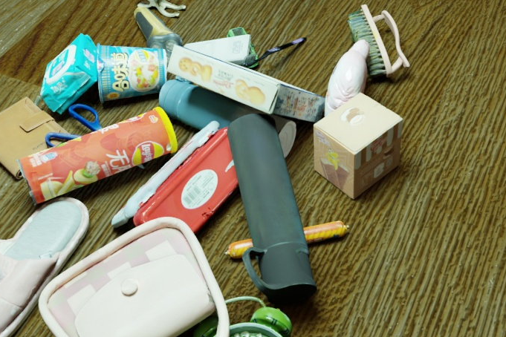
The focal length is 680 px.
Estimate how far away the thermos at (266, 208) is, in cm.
85.1
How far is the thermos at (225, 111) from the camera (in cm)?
102.3
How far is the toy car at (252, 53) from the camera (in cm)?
116.4
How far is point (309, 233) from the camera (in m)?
0.867
